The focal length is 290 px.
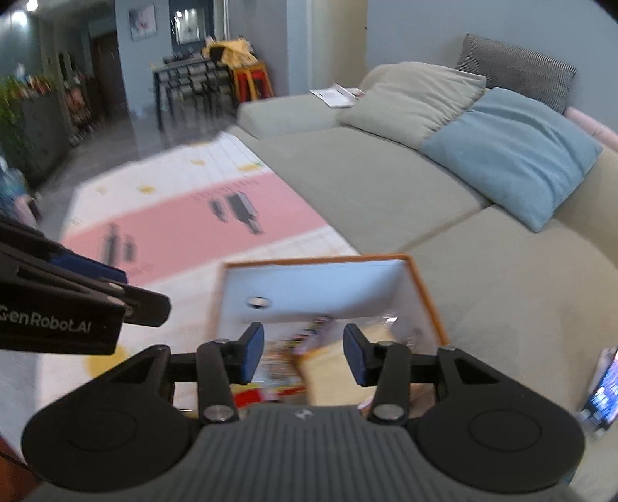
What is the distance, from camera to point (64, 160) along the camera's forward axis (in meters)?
2.45

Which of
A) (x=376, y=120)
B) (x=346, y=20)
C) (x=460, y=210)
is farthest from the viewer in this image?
(x=346, y=20)

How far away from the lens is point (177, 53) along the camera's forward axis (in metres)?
3.50

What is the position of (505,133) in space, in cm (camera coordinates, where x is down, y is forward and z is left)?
(-34.4, 58.9, -54.3)

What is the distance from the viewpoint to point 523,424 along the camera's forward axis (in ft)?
0.14

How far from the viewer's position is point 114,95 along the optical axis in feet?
12.19

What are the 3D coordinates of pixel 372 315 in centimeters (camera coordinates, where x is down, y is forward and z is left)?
(7.4, 38.5, -9.2)

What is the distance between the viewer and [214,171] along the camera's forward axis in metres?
0.76

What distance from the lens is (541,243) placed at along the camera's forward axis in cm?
47.8

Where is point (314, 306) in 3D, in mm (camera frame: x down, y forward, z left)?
(57, 364, -12)

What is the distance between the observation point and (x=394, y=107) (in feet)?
2.85

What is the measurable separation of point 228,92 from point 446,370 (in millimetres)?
4031

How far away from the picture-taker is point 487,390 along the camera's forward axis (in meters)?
0.06

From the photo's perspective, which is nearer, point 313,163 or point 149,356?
point 149,356

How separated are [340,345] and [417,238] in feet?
1.04

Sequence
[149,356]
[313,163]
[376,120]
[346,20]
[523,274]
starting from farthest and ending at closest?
1. [346,20]
2. [376,120]
3. [313,163]
4. [523,274]
5. [149,356]

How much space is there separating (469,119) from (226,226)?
74.7cm

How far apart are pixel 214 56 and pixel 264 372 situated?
318.5 cm

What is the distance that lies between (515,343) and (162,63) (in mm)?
4656

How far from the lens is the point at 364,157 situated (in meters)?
0.79

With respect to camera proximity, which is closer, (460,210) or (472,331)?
(472,331)

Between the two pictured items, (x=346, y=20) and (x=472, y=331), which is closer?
(x=472, y=331)

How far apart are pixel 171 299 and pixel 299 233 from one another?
0.26 metres
